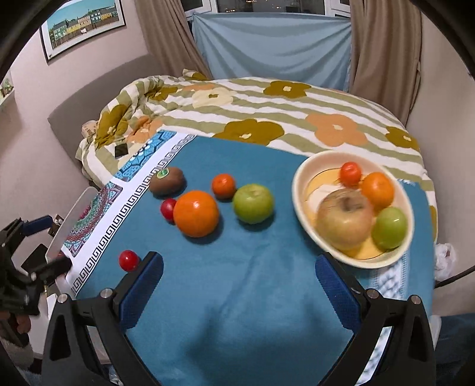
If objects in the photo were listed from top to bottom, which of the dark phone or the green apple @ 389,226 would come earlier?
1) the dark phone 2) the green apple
1) the dark phone
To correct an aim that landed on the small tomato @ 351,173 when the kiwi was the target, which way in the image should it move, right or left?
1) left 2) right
1) left
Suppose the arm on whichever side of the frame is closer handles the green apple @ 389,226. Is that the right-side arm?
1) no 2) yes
2) yes
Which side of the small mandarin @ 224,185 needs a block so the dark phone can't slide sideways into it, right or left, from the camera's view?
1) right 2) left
2) left
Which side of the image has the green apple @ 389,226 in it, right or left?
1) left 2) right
2) right
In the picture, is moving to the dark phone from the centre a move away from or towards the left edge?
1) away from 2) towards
2) towards
